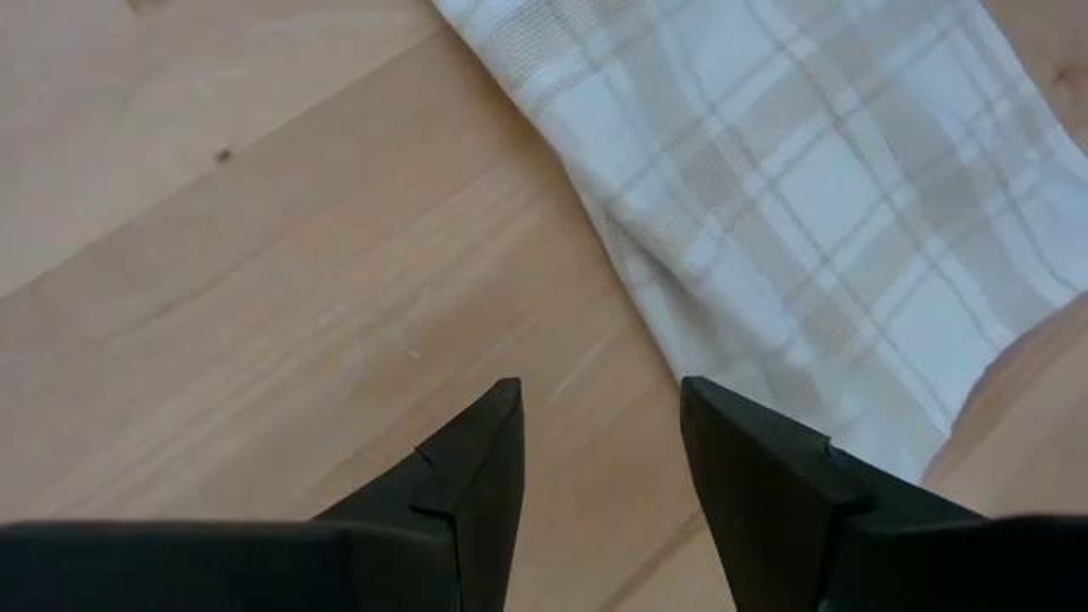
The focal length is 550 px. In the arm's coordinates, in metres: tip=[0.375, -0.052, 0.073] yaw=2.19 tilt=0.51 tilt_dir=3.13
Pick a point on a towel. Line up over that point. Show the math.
Towel: at (816, 206)
Going straight down, the gripper lands at: (513, 382)
Gap right in the image ≈ 0.115 m
Gap up in the image ≈ 0.063 m
Image right, in the arm's axes = (cos(yaw), sin(yaw)) = (cos(2.19), sin(2.19)) = (-0.580, 0.814)
Image up, in the arm's axes = (-sin(yaw), cos(yaw)) = (-0.814, -0.580)
Move = gap right × image right + gap up × image up = 0.115 × (-0.580, 0.814) + 0.063 × (-0.814, -0.580) = (-0.118, 0.057) m
New position = tip + move = (0.375, -0.052) + (-0.118, 0.057) = (0.257, 0.005) m
Distance to move = √((-0.118)² + 0.057²) = 0.131 m
Lined up already (within 0.02 m)? 0.131 ≥ 0.02, so no
